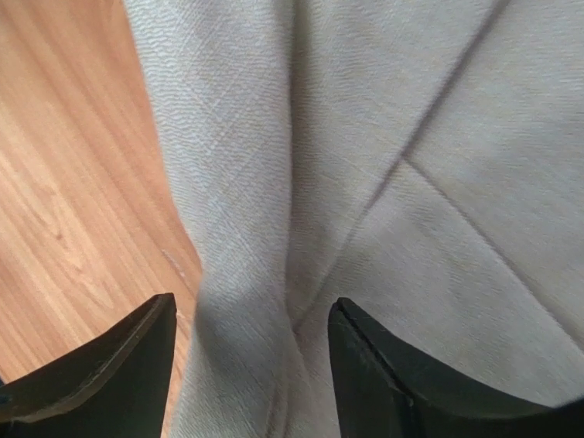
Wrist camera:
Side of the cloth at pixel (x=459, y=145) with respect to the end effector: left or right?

Right

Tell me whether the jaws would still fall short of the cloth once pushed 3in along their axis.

No

